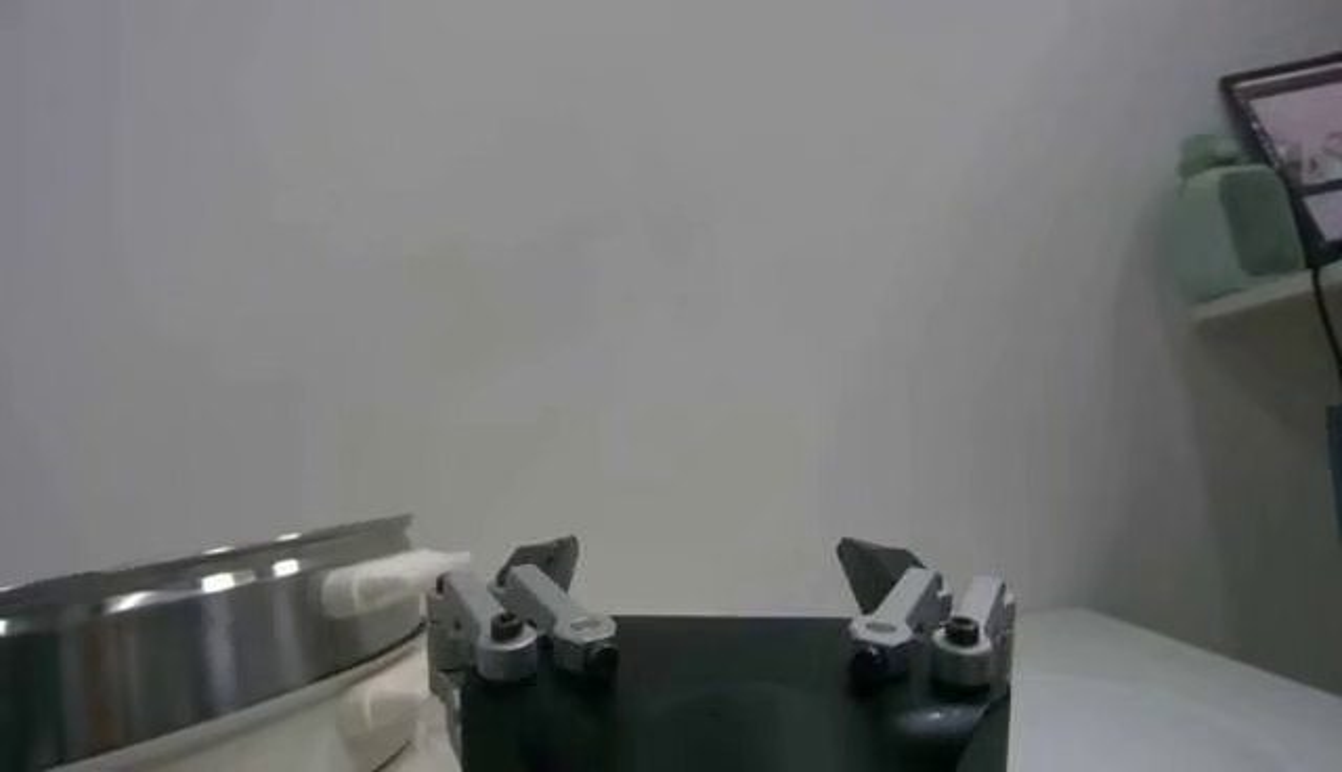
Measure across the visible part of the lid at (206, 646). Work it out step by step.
Physical size ≈ 6.9 cm
Edges: (188, 556), (220, 716)
Size in the image = sqrt((220 - 188)^2 + (716 - 556)^2) = 163 px
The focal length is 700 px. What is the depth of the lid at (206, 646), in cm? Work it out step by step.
Depth = focal length * physical size / size in the image = 700 * 6.9 / 163 = 29.6 cm
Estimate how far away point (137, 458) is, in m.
0.71
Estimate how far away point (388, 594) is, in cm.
34.7
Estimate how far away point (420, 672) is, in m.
0.38
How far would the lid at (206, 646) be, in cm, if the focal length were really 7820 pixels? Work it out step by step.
Depth = focal length * physical size / size in the image = 7820 * 6.9 / 163 = 331.0 cm
